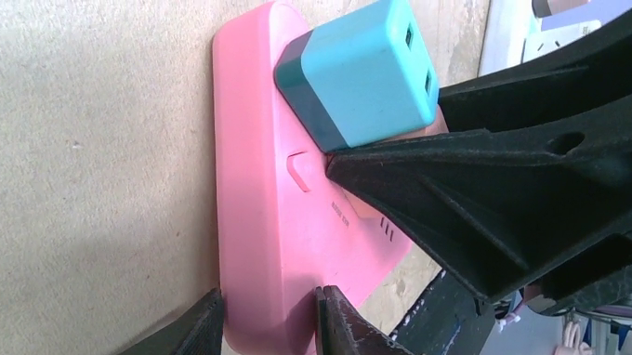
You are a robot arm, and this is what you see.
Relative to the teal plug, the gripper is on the left.
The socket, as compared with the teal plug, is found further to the left in the image.
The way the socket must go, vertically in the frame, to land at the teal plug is up.
